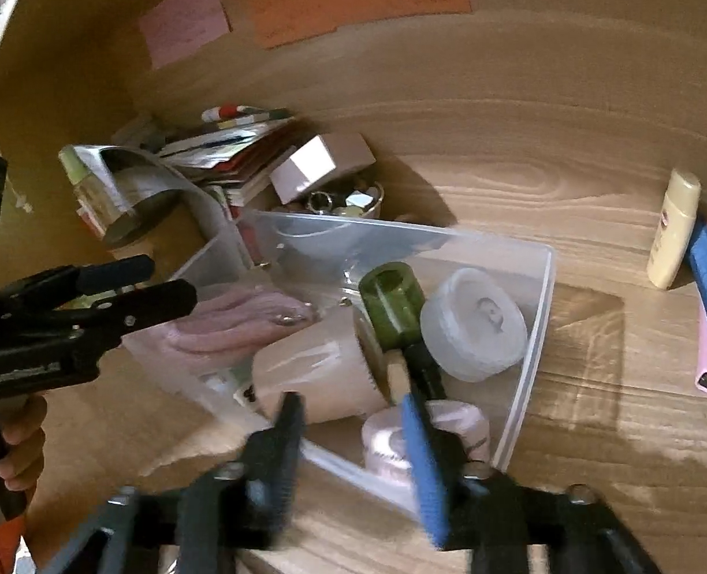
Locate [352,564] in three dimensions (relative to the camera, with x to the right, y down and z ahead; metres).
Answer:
(0.000, 0.145, 0.147)

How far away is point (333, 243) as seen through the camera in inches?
11.25

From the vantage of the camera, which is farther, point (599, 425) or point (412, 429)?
point (599, 425)

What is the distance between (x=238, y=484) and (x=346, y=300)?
232 millimetres

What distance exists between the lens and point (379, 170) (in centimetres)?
34.7

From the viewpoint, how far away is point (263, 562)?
0.507ft

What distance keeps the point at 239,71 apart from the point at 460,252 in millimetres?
304

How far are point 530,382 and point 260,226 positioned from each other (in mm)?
261

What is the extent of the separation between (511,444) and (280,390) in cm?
12.0

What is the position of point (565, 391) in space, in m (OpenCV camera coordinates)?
(0.135, 0.064, 0.192)

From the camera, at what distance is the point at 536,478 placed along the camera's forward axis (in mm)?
158

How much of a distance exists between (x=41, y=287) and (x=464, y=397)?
269mm

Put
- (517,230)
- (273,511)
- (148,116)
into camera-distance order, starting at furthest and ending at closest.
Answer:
(148,116)
(517,230)
(273,511)

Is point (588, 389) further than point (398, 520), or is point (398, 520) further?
point (588, 389)

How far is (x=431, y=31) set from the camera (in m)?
0.232

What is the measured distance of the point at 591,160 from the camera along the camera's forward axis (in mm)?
239

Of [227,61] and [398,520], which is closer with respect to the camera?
[398,520]

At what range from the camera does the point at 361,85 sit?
0.957 feet

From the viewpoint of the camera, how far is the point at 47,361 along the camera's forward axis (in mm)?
97

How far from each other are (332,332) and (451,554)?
135 mm

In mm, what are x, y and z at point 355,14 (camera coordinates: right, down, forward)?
(2, -237, 244)

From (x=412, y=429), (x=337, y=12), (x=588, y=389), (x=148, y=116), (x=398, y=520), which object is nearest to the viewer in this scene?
(x=412, y=429)

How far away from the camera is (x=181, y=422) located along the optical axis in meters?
0.244
